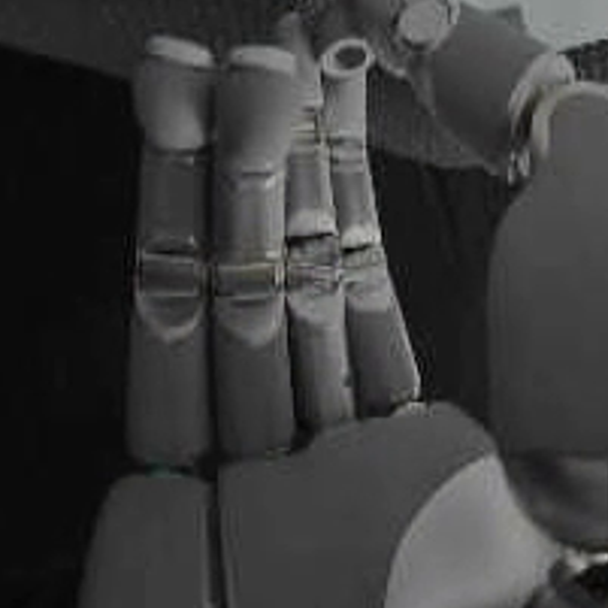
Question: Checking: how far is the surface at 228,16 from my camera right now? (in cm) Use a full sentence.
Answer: The surface at 228,16 has a depth from the camera of 18.1 cm.

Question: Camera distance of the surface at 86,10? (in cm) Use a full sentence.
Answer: The surface at 86,10 appears at a camera distance of 16.5 cm.

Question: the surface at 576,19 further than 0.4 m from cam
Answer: No

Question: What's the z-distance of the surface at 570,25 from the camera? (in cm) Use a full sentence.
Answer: Along the camera's viewing axis, the surface at 570,25 is 17.2 cm out.

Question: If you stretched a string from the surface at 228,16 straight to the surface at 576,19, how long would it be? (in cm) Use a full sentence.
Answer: Going straight from the surface at 228,16 to the surface at 576,19 covers 19.3 cm.

